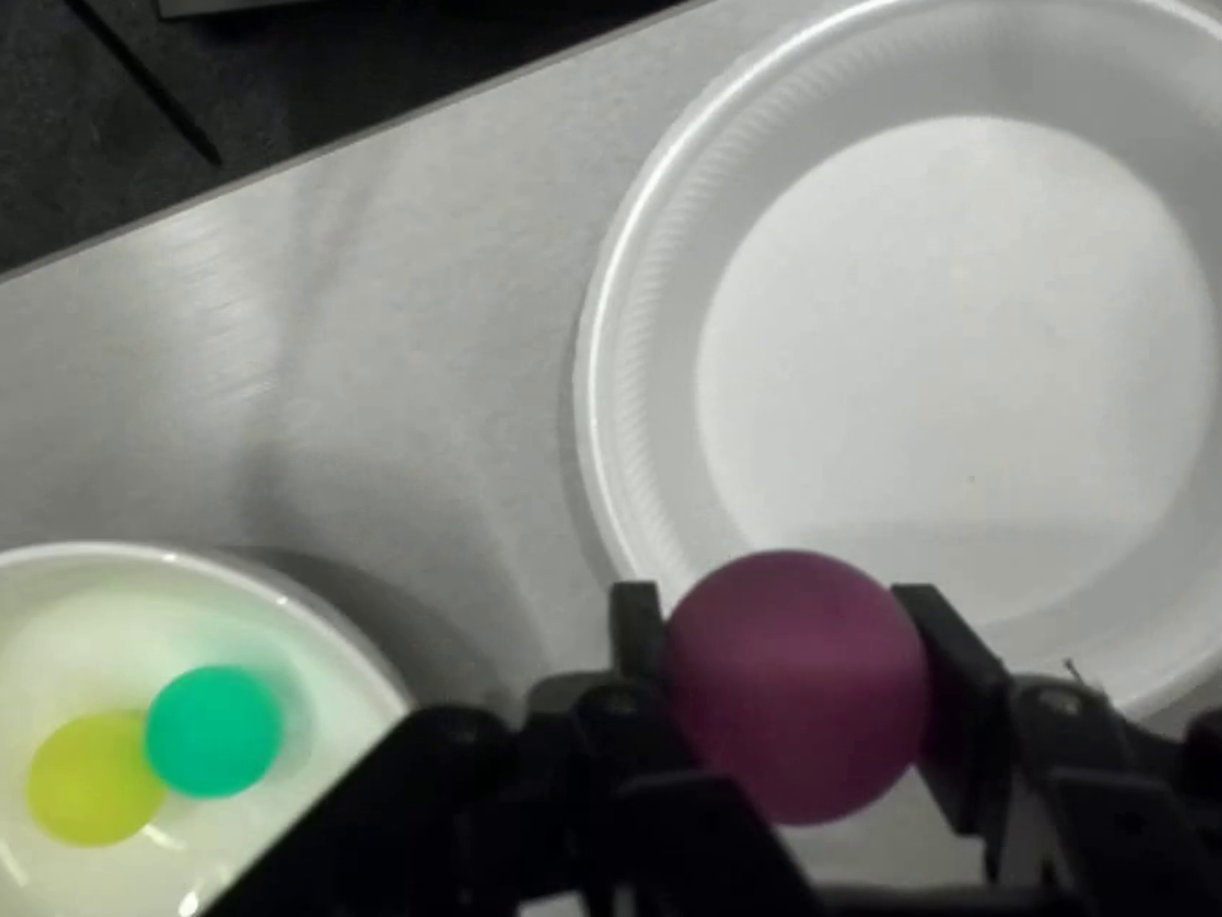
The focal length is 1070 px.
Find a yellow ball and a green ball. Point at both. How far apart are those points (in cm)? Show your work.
Yellow ball: pixel (92, 789), depth ≈ 31.8 cm
Green ball: pixel (214, 716), depth ≈ 31.3 cm
Difference in the image plane ≈ 4.4 cm
Depth difference = 31.8 - 31.3 = 0.5 cm
Straight-line distance = √(difference in the image plane² + depth difference²) = √(4.4² + 0.5²) = 4.4 cm
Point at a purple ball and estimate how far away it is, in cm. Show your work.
Location: (796, 665)
Opposite edges: (726, 565), (875, 798)
Size in the image = √((875 - 726)² + (798 - 565)²) = 277 px
True size ≈ 3.8 cm
Depth = focal length × true size / size in the image = 1070 × 3.8 / 277 = 14.7 cm
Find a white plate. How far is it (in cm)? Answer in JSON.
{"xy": [984, 323], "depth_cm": 31.3}
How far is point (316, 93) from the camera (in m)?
1.04
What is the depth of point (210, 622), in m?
0.33
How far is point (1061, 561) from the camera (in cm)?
32.9
